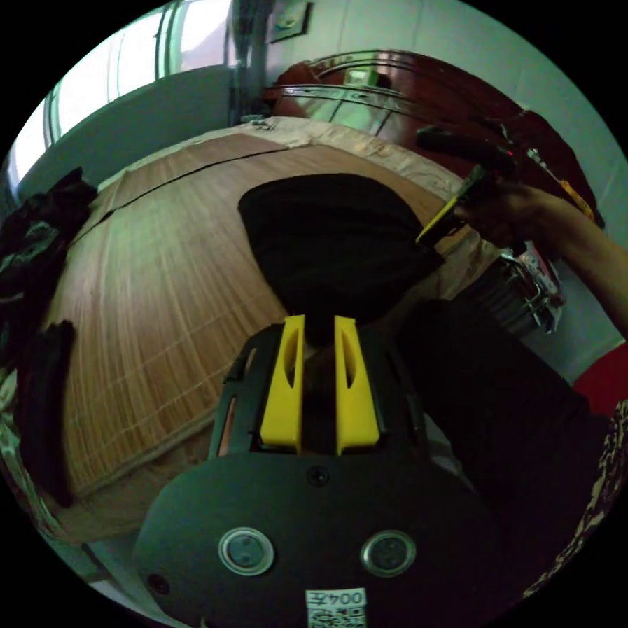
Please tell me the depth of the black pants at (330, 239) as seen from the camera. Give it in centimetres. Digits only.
30.9
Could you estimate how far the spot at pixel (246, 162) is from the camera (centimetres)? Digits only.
57.8
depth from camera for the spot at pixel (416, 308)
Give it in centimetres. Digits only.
32.7
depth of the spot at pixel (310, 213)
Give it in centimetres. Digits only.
33.4
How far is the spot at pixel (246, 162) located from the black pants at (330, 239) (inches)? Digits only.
22.9
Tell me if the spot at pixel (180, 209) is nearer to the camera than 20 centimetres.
No.
